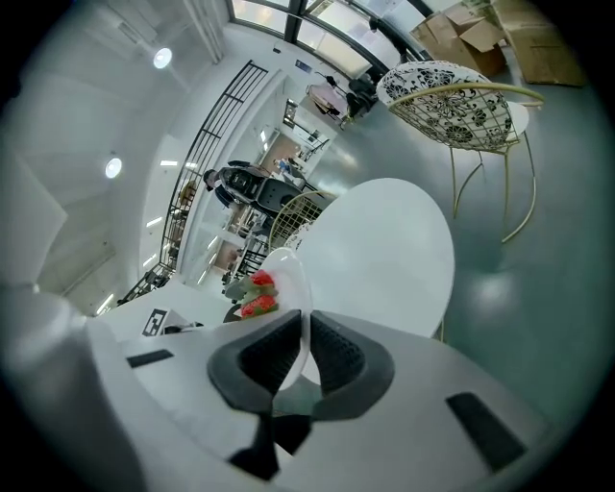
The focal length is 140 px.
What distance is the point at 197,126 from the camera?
10.027 ft

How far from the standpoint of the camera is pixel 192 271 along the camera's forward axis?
4734 millimetres

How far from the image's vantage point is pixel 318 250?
1.415 feet

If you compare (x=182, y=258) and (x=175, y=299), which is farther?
(x=182, y=258)

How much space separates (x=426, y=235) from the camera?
0.571 feet

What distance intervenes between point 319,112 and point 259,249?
4.495 meters

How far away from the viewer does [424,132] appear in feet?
1.237

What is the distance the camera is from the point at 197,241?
4.428 m

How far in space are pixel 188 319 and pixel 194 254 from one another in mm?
3064

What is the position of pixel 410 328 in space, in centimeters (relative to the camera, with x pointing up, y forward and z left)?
(-10.3, 14.0, -12.6)

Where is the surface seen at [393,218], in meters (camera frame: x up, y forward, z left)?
(0.046, 0.241, -0.158)

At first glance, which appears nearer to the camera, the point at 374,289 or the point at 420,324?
the point at 420,324

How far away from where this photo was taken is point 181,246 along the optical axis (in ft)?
13.703

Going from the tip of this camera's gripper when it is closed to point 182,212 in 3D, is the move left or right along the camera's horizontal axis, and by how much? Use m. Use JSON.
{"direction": "left", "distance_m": 4.344}

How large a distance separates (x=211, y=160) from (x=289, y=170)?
319.4 centimetres

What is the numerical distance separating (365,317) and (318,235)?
308 millimetres

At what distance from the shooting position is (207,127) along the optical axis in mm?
3209

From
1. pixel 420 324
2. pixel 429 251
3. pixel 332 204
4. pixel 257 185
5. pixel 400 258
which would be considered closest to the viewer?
pixel 420 324

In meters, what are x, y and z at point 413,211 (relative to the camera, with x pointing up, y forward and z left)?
(0.053, 0.207, -0.176)

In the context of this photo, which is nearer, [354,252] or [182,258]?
[354,252]

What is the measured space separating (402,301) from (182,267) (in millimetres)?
6568

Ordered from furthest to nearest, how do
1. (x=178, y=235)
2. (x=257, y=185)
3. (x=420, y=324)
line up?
(x=178, y=235), (x=257, y=185), (x=420, y=324)

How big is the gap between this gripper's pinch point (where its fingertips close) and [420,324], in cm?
14.9

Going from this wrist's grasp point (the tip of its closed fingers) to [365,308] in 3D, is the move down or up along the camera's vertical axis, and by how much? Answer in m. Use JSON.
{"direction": "down", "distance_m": 0.051}

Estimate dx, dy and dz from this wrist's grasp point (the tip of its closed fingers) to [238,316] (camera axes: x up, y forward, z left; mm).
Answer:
(-1024, 1796, 1000)

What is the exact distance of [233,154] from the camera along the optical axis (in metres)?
3.928

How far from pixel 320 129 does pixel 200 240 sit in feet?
18.519
